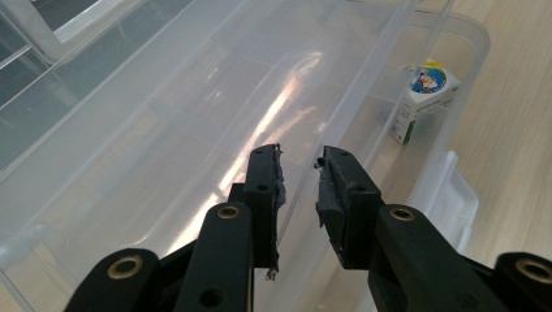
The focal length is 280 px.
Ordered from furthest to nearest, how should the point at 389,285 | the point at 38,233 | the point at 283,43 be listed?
the point at 283,43
the point at 38,233
the point at 389,285

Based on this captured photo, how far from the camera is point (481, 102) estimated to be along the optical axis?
309 millimetres

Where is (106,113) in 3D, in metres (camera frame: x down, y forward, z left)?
(-0.060, 0.398, 0.241)

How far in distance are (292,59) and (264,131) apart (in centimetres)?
12.4

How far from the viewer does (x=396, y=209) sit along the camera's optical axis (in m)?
0.075

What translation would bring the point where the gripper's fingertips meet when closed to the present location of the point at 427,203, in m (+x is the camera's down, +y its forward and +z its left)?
(0.020, 0.049, -0.078)

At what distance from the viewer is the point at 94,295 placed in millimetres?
52

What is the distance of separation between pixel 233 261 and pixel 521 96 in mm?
376

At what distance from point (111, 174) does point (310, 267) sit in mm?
264

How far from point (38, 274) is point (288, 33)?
42.5 cm

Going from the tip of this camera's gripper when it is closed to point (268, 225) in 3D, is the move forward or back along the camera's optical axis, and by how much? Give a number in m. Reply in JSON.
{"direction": "back", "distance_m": 0.033}

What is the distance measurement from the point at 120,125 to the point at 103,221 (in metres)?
0.136

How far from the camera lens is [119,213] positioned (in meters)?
0.316

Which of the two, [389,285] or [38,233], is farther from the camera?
[38,233]

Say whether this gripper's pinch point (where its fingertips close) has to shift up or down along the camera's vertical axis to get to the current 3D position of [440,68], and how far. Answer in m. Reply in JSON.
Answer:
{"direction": "up", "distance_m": 0.087}

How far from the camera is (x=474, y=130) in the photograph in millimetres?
291

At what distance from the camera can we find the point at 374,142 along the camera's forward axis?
30.5cm

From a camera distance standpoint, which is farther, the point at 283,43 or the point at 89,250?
the point at 283,43

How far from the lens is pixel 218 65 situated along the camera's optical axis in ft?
1.356

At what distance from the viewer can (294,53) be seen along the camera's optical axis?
1.302 feet

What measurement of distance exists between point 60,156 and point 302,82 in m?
0.336

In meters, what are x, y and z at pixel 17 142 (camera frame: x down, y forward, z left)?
(-0.019, 0.390, 0.359)

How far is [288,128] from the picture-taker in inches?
13.31

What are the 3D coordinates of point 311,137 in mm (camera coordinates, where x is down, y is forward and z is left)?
(-22, 327, -41)

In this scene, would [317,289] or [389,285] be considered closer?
[389,285]

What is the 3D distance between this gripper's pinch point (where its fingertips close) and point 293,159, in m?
0.200

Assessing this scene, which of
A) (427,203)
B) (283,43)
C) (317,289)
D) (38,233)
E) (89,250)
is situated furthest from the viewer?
(283,43)
